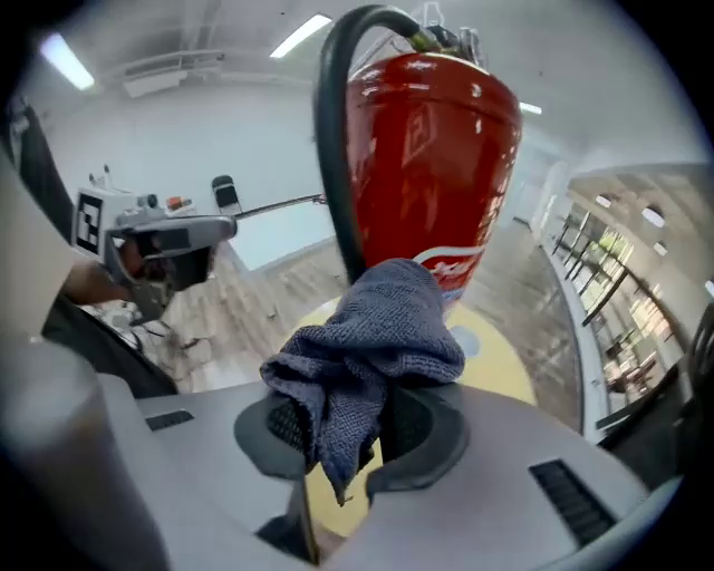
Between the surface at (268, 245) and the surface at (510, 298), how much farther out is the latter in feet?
3.0 feet.
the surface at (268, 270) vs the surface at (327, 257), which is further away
The surface at (327, 257).
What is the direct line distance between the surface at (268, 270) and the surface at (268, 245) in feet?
0.5 feet.
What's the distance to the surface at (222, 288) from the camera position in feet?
5.1 feet.
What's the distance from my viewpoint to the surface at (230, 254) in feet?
6.8 feet.
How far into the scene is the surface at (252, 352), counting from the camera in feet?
3.6 feet.
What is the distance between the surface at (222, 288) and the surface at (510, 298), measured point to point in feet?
10.6 feet.
